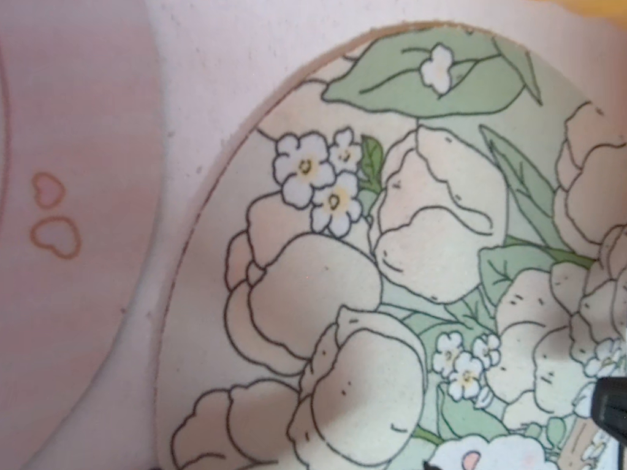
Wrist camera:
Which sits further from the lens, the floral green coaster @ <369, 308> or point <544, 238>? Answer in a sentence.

Between the floral green coaster @ <369, 308> and point <544, 238>, the one that lies farther from the camera is point <544, 238>.

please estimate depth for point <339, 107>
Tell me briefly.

Point <339, 107> appears at a camera distance of 10.5 centimetres.

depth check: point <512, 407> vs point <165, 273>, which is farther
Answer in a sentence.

Between point <512, 407> and point <165, 273>, the object deeper in the scene is point <512, 407>.

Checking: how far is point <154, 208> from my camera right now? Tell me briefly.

The distance between the lens and point <154, 208> is 8.6 centimetres.

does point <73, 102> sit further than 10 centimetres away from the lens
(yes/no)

No.

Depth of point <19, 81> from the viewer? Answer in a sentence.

The estimated depth of point <19, 81> from the camera is 7.4 centimetres.

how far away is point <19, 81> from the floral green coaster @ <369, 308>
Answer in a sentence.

The estimated distance from point <19, 81> to the floral green coaster @ <369, 308> is 9.2 centimetres.

